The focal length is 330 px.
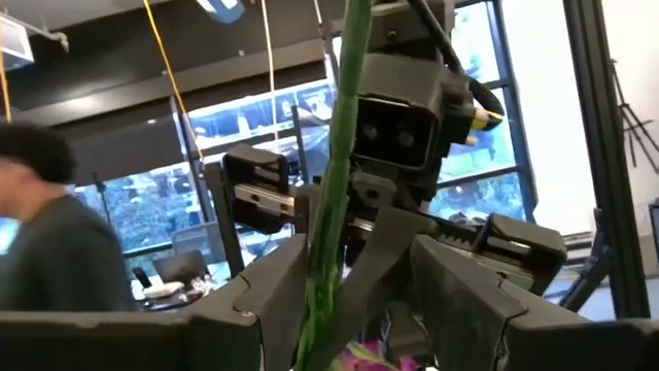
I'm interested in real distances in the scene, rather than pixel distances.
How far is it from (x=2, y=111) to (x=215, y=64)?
197.1cm

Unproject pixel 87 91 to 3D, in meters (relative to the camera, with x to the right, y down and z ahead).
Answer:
(-2.307, -0.920, 3.098)

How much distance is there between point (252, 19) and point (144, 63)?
1.089 meters

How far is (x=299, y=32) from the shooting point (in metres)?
2.990

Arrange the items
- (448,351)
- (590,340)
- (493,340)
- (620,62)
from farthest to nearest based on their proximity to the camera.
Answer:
1. (620,62)
2. (448,351)
3. (493,340)
4. (590,340)

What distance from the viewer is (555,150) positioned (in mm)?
2745

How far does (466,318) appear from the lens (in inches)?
3.02

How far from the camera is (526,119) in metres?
2.782

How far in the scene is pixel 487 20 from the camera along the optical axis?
2.924 meters

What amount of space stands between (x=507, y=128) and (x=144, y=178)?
11.119 ft

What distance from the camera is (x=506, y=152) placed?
298.7cm

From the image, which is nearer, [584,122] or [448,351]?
[448,351]

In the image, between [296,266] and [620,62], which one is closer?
[296,266]

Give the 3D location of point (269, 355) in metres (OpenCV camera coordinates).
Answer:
(-0.012, 0.032, 0.064)

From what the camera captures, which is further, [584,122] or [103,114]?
[103,114]

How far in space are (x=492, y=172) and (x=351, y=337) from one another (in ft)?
10.683

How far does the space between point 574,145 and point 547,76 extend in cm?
60.6

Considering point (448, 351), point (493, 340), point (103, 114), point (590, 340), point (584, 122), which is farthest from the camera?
point (103, 114)

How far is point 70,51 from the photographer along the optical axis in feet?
10.135

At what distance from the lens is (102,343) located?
36mm

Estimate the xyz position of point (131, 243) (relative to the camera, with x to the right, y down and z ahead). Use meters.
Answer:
(-1.926, 0.522, 3.167)

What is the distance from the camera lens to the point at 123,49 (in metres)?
3.069

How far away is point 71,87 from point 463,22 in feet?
12.059
